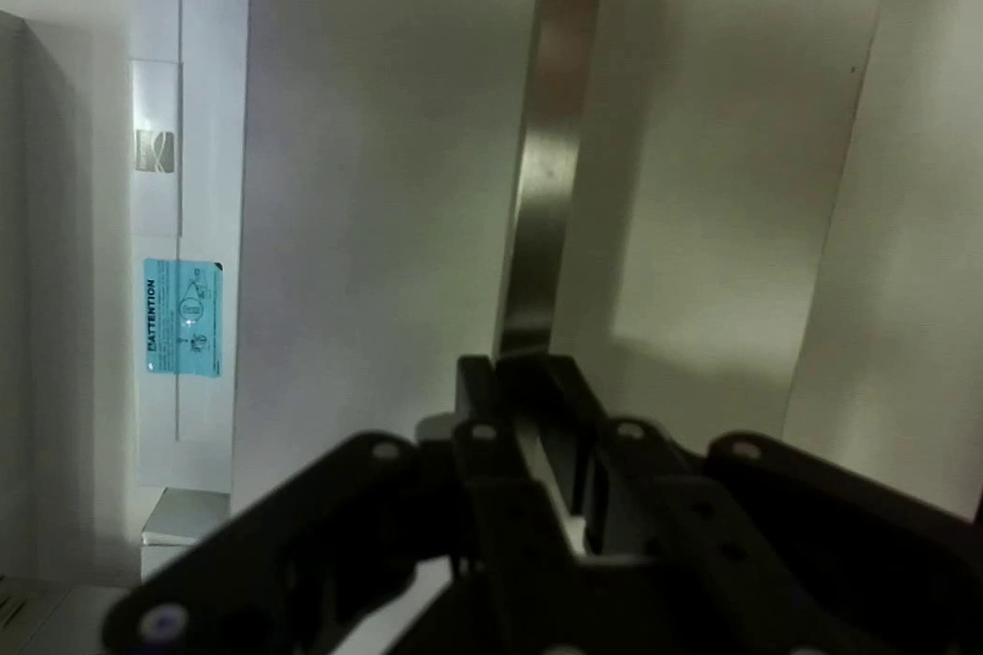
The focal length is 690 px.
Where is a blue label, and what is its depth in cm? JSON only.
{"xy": [182, 283], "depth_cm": 54.0}
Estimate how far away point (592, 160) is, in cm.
18.7
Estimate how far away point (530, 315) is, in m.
0.169
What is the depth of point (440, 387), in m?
0.200
